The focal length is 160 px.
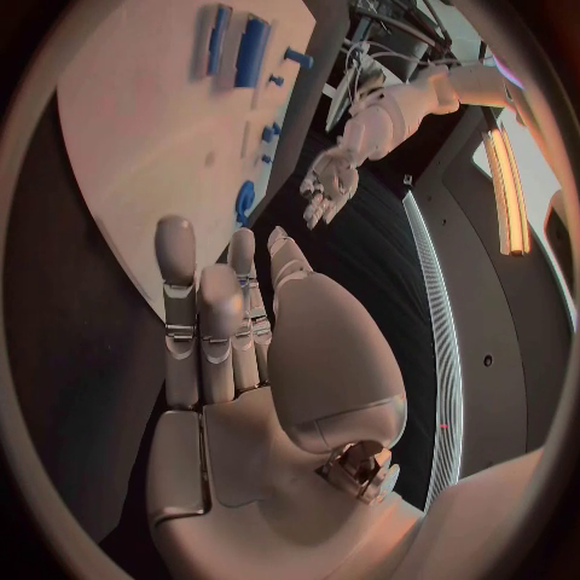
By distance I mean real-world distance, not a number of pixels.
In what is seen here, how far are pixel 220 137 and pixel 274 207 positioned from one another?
37.97 inches

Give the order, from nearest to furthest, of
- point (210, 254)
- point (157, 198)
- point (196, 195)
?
point (157, 198), point (196, 195), point (210, 254)

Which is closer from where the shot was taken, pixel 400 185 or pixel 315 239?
pixel 315 239

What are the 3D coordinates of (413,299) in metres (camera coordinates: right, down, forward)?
(1.267, 0.075, 1.320)

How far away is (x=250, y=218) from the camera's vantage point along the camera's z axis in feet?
1.472

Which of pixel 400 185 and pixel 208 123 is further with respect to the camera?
pixel 400 185

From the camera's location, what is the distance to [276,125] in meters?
0.256

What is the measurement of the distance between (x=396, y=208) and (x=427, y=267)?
0.964 meters

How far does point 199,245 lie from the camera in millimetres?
236

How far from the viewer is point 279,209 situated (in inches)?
42.39

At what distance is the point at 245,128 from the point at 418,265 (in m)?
2.344

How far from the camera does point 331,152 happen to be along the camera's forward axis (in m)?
0.295

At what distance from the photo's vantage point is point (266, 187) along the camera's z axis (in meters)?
0.448

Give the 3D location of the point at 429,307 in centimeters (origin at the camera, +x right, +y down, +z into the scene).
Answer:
(162.6, 16.2, 141.4)

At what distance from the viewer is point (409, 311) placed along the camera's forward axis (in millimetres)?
1212

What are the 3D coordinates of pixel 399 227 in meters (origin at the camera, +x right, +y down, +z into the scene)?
(1.572, -0.687, 1.875)

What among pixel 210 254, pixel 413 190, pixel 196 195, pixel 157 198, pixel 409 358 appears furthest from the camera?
pixel 413 190

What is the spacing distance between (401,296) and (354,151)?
1.363m

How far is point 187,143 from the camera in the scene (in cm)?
11.6

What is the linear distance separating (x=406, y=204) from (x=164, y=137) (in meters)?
3.411

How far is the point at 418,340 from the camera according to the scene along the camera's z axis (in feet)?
3.661

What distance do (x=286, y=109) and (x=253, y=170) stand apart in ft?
0.492
